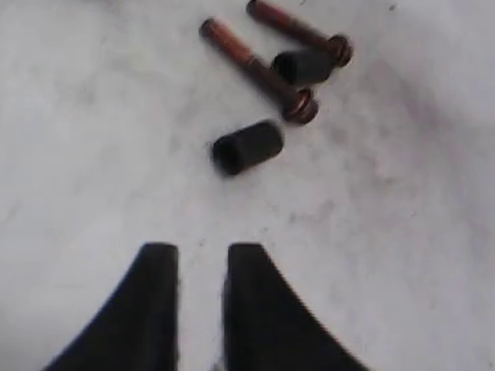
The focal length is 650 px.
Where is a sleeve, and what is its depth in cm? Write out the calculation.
Pixel: (248, 147)
Opposite edges: (239, 131), (256, 165)
Size in the image = √((256 − 239)² + (165 − 131)²) = 38 px
True size ≈ 1.7 cm
Distance = focal length × true size / size in the image = 650 × 1.7 / 38 = 29.1 cm
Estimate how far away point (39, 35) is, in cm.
24.1
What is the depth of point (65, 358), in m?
0.078
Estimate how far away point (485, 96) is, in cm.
54.6
